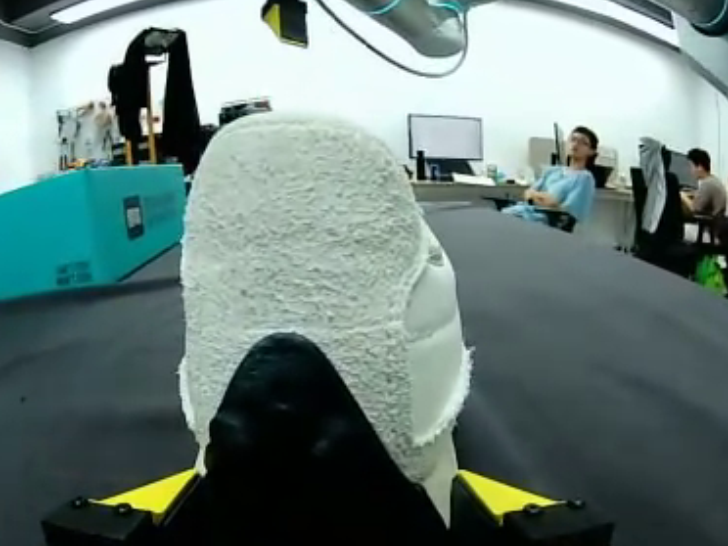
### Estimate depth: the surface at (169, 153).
That's 224.3 cm.

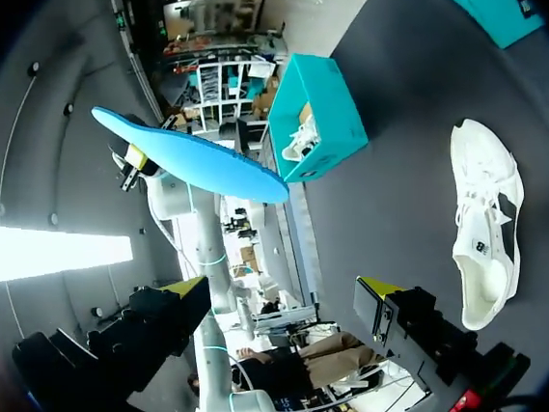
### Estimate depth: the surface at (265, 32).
That's 253.5 cm.

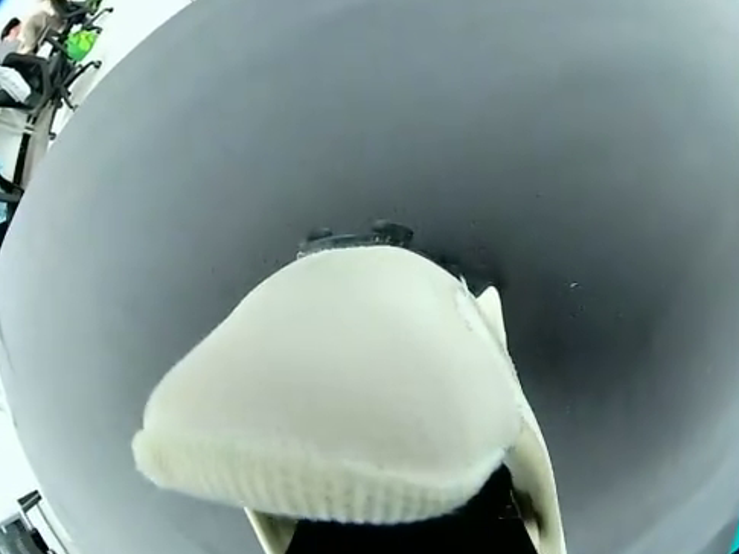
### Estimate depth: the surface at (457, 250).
That's 13.3 cm.

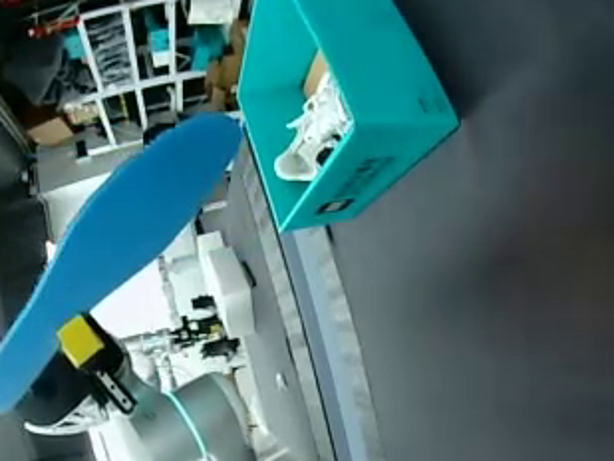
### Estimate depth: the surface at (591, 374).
That's 31.2 cm.

